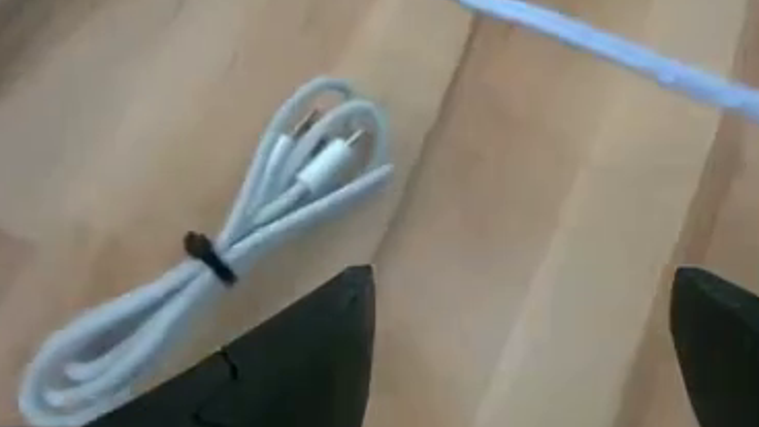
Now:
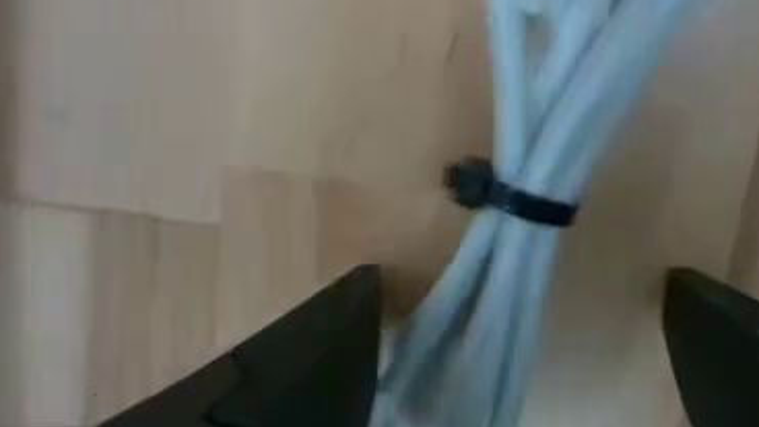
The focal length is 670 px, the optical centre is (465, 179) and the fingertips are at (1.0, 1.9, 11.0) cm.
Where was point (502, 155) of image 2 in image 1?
[221, 236]
